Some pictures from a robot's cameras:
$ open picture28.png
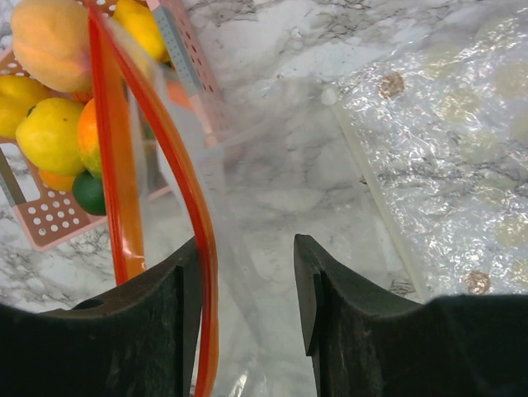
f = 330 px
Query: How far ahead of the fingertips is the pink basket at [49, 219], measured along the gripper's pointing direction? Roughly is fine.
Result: Approx. 17 centimeters.
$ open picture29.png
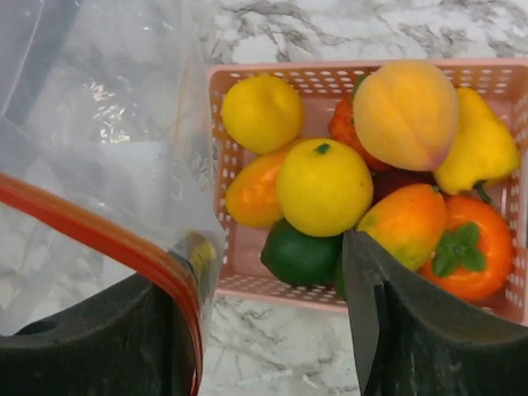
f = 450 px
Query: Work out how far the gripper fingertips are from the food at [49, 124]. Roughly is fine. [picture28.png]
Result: Approx. 27 centimeters.
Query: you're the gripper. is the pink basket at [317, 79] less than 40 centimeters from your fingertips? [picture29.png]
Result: Yes.
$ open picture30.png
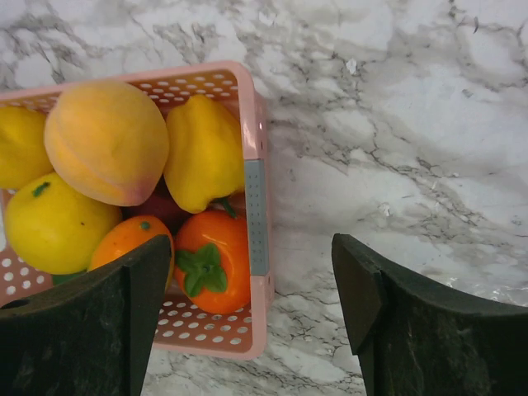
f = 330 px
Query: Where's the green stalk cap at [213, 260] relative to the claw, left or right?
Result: Left.
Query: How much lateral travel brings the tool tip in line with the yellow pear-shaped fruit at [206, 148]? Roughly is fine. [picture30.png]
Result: 3 centimeters to the left.
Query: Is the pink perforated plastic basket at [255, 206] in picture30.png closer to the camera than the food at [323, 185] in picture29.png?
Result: Yes.
